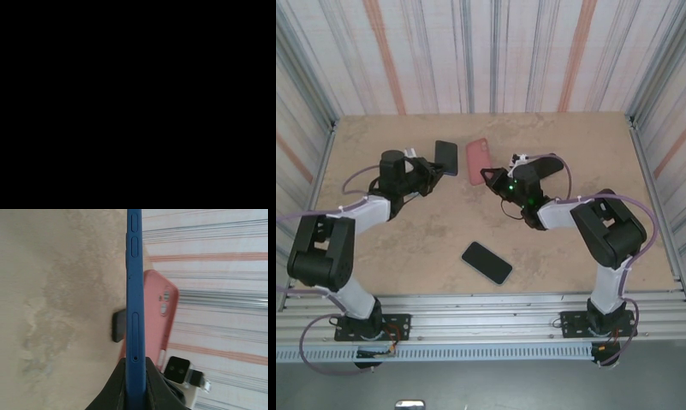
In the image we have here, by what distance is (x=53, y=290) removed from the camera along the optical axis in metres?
0.22

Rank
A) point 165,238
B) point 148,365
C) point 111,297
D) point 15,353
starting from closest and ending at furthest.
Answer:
1. point 148,365
2. point 15,353
3. point 111,297
4. point 165,238

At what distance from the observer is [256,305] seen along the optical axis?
0.72 meters

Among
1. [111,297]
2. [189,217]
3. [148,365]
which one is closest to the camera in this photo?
[148,365]

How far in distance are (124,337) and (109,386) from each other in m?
0.37

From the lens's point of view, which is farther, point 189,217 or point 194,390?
point 189,217

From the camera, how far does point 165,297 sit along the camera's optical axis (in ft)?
0.70

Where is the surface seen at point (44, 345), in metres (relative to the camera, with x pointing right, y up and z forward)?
(-0.115, -0.049, 0.211)

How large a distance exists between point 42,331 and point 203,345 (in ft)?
2.33

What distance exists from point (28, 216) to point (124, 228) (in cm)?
25.4

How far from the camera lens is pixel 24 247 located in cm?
17.6

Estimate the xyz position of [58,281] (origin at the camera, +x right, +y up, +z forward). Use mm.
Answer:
(-102, 37, 223)

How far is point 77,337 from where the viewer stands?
271 millimetres

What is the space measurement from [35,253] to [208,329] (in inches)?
29.90

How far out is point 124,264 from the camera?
41.4cm

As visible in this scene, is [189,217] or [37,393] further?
[189,217]

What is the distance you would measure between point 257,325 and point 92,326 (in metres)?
0.74

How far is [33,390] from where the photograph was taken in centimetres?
20.2

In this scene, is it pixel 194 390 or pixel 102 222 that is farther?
pixel 102 222

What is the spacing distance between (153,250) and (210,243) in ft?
0.60

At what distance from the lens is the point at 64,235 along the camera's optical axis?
0.23 m

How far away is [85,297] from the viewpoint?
0.28 metres

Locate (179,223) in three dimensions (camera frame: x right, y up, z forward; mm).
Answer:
(127, 230, 439)
